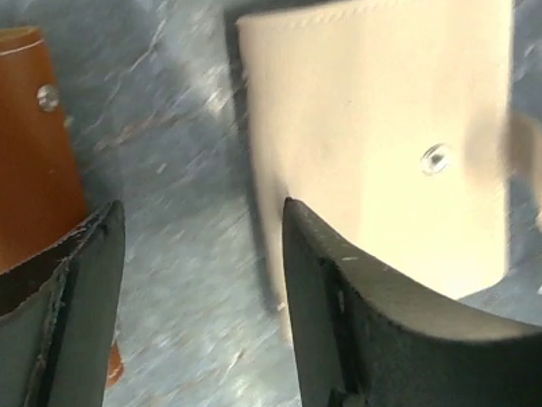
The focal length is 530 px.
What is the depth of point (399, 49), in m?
0.142
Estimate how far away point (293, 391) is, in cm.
19.3
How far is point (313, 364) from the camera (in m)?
0.103
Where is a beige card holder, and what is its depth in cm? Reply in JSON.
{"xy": [384, 126], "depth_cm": 14.9}
